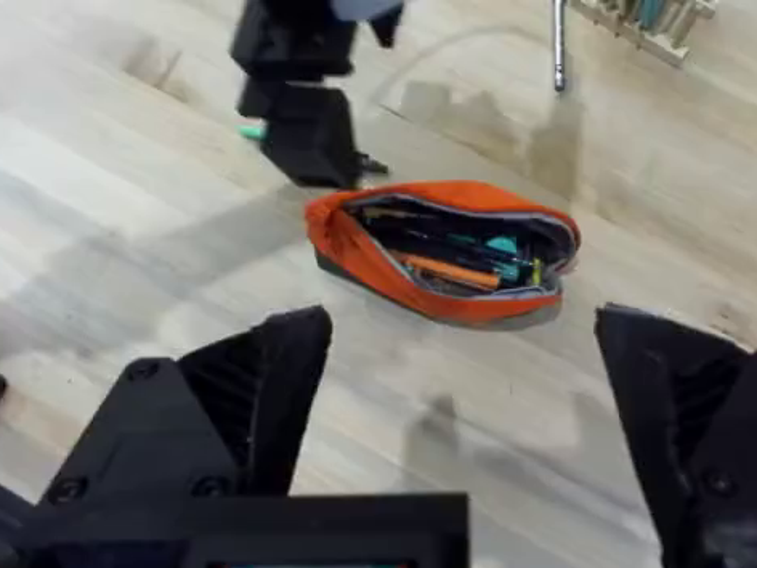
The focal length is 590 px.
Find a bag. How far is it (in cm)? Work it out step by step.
Pixel: (445, 247)
Edges: (311, 201), (562, 285)
Size in the image = √((562 − 311)² + (285 − 201)²) = 265 px
Real size ≈ 22.1 cm
Depth = focal length × real size / size in the image = 590 × 22.1 / 265 = 49.2 cm
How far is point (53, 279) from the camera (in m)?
0.52
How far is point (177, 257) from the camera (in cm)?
52.9
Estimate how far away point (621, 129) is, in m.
0.57
